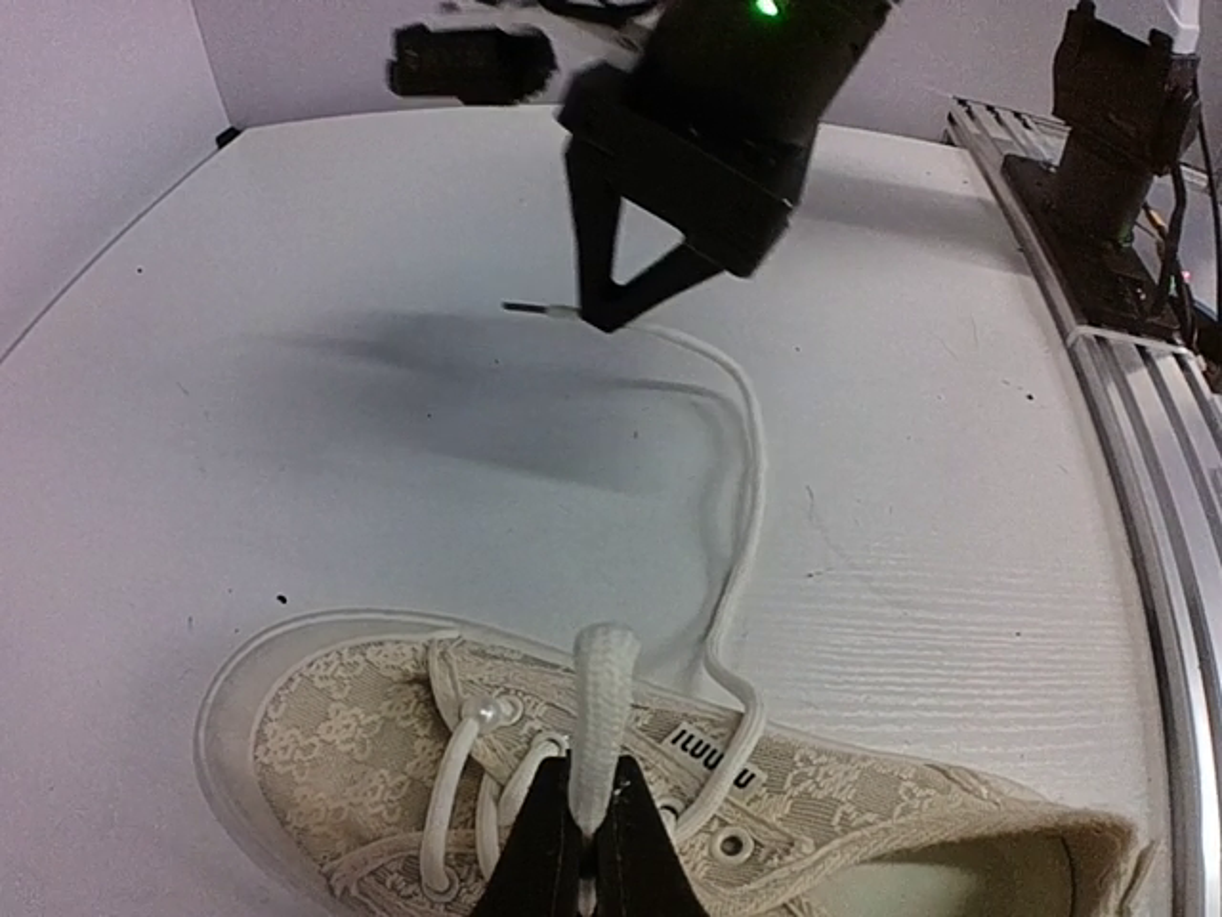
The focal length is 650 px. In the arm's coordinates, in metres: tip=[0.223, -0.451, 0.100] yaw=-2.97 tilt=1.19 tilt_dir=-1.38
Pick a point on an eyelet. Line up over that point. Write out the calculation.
Eyelet: pixel (732, 845)
Where the gripper would land: (618, 848)
Offset right in the picture ≈ 0.026 m
Offset up in the picture ≈ -0.008 m
Picture right, in the arm's axes = (cos(yaw), sin(yaw)) = (cos(-2.97), sin(-2.97)) = (-0.985, -0.171)
Picture up, in the arm's axes = (-sin(yaw), cos(yaw)) = (0.171, -0.985)
Move = offset right × picture right + offset up × picture up = 0.026 × (-0.985, -0.171) + (-0.008) × (0.171, -0.985) = (-0.027, 0.003) m
Target = tip + move = (0.223, -0.451) + (-0.027, 0.003) = (0.196, -0.448) m
Length of the move = √((-0.027)² + 0.003²) = 0.027 m
Already lined up (within 0.02 m)? 0.027 ≥ 0.02, so no
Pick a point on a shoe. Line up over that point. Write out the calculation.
Shoe: pixel (333, 717)
Where the gripper would land: (618, 848)
Offset right in the picture ≈ -0.073 m
Offset up in the picture ≈ 0.025 m
Picture right, in the arm's axes = (cos(yaw), sin(yaw)) = (cos(-2.97), sin(-2.97)) = (-0.985, -0.171)
Picture up, in the arm's axes = (-sin(yaw), cos(yaw)) = (0.171, -0.985)
Move = offset right × picture right + offset up × picture up = -0.073 × (-0.985, -0.171) + 0.025 × (0.171, -0.985) = (0.076, -0.012) m
Target = tip + move = (0.223, -0.451) + (0.076, -0.012) = (0.299, -0.463) m
Length of the move = √(0.076² + (-0.012)²) = 0.077 m
Already lined up (within 0.02 m)? 0.077 ≥ 0.02, so no
